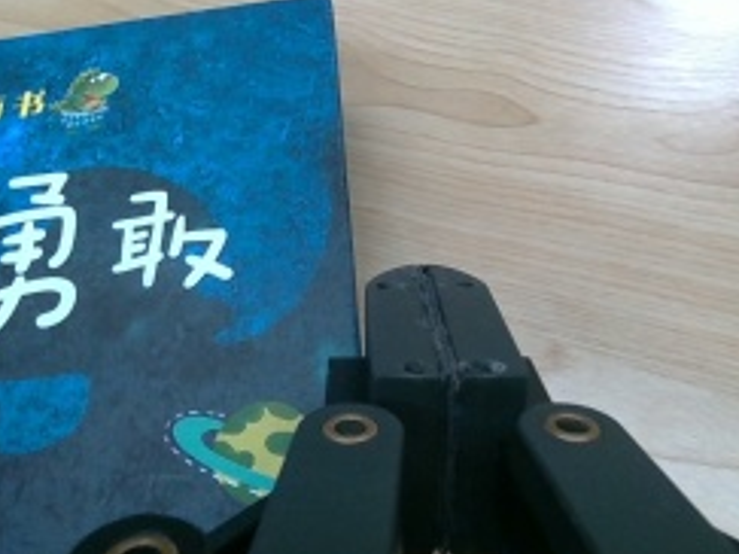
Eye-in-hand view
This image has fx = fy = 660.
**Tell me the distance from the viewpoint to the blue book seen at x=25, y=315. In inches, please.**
4.1

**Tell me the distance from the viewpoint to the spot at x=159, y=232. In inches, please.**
4.5

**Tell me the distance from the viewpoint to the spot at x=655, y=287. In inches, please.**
5.5

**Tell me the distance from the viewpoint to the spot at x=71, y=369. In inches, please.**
3.8

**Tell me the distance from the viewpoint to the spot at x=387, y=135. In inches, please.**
6.5

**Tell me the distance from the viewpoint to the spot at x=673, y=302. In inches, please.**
5.4

